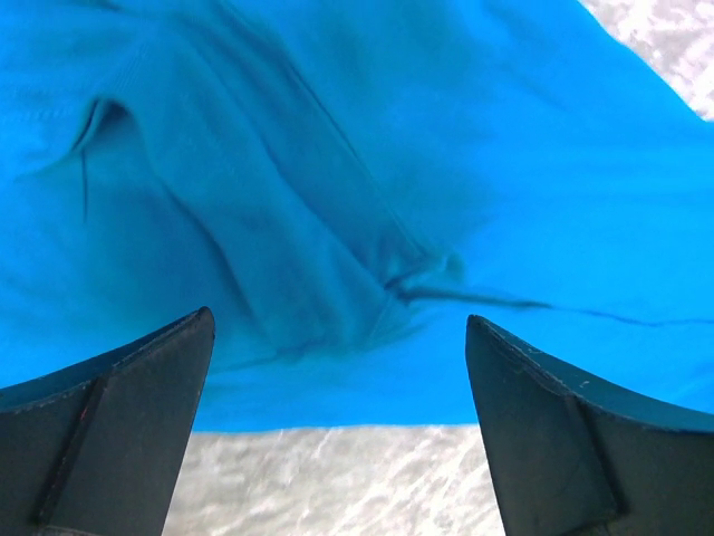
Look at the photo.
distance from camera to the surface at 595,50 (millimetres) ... 179
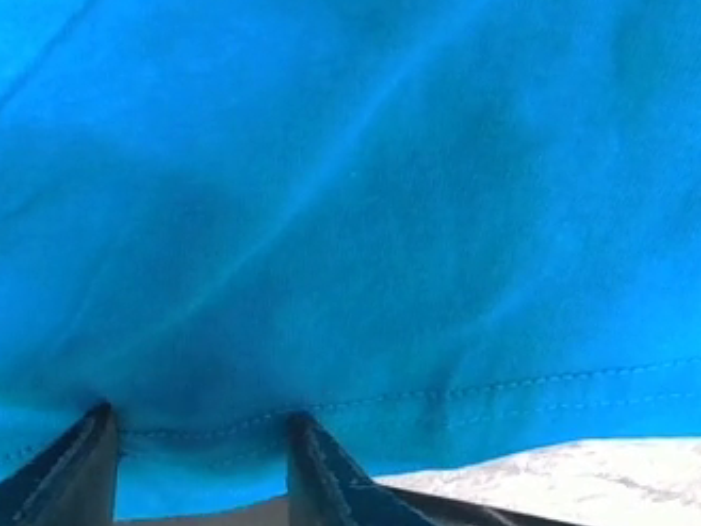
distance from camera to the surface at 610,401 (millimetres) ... 149
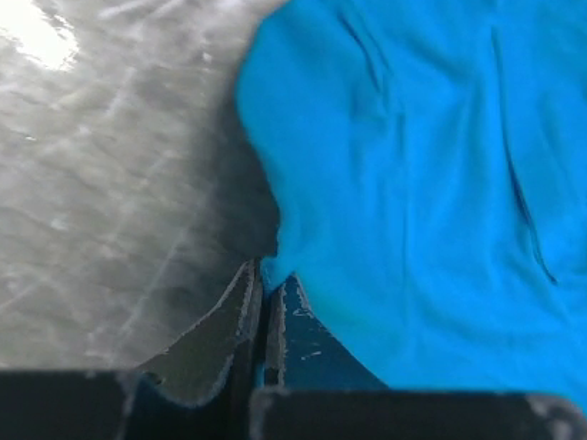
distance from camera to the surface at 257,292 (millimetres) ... 122
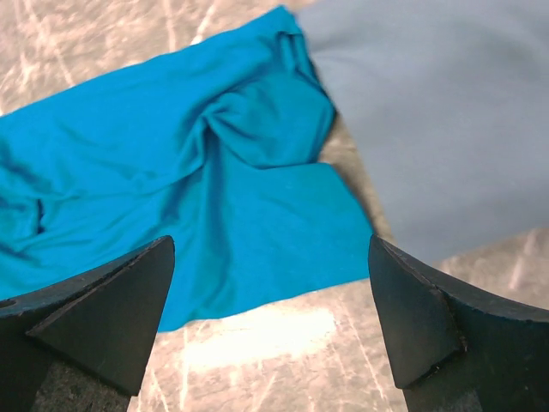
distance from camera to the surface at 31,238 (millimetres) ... 372
